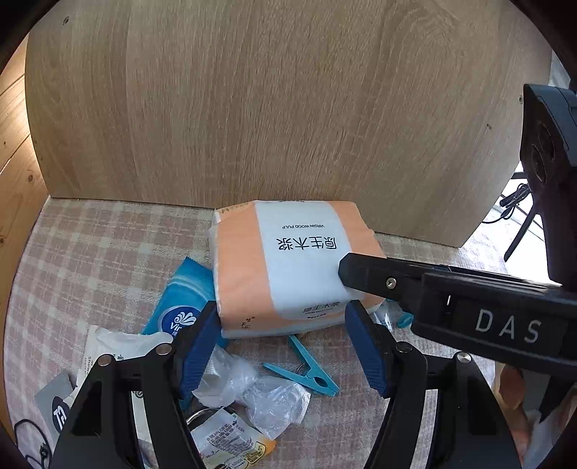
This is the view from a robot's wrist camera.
Operator: Say which is nearer to the lens: point [391, 92] or point [221, 152].
Robot: Point [391, 92]
Operator: Could you estimate how far point [375, 267] is from the camera, in inches?
Robot: Roughly 3.8 in
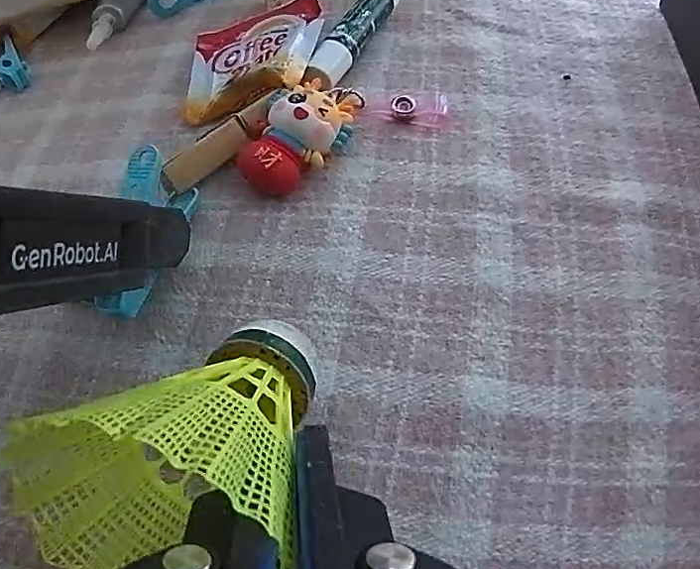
Operator: Say which is nearer to the lens: point [175, 40] or point [303, 393].
Robot: Point [303, 393]
Operator: Could you estimate how far point [375, 220] is from the camera, in inches?
Robot: Roughly 7.9 in
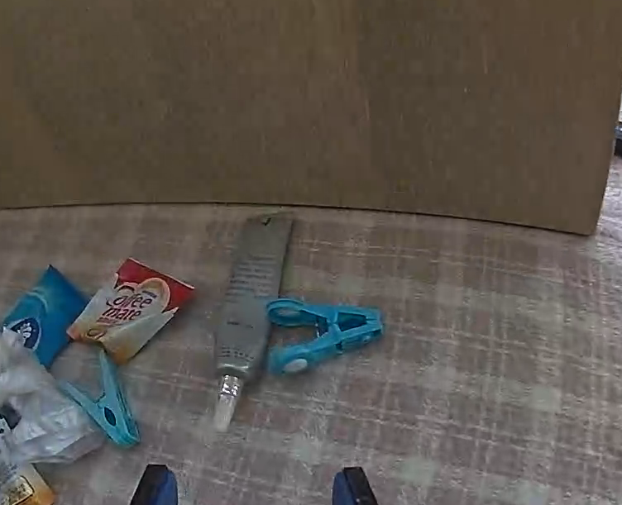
Operator: Say which is nearer to the lens: point [285, 412] or point [499, 3].
Robot: Point [499, 3]
Operator: Could you estimate how far point [268, 66] is from the camera, in inches?
Robot: Roughly 8.7 in
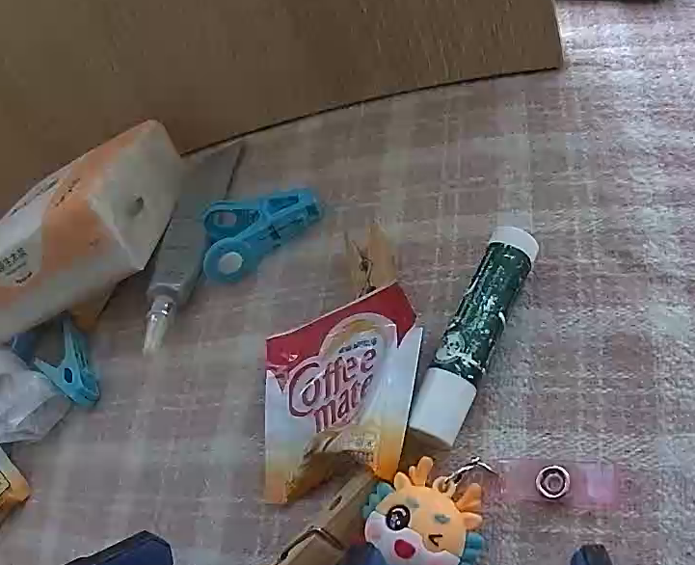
Operator: Say which is nearer to the lens: point [76, 101] or point [435, 319].
Robot: Point [435, 319]
Operator: Could you estimate how far point [43, 513] is from the camera, in inches?
Robot: Roughly 8.9 in
